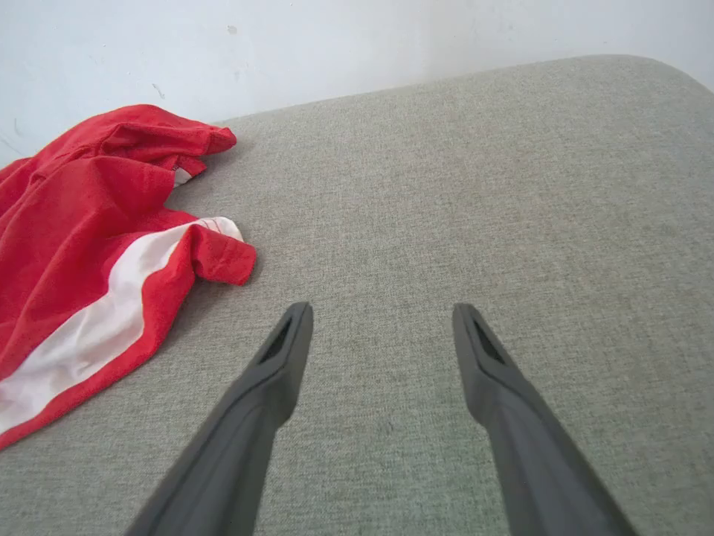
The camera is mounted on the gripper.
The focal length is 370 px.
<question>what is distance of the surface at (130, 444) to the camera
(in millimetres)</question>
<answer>169 mm</answer>
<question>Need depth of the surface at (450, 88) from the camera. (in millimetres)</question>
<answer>349 mm</answer>
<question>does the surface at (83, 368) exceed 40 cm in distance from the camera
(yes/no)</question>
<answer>No</answer>
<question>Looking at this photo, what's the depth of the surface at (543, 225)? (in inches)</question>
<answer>8.1 in</answer>
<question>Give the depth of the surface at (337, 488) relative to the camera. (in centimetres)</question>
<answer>14.2 cm</answer>
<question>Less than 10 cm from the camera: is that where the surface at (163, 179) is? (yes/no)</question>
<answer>No</answer>
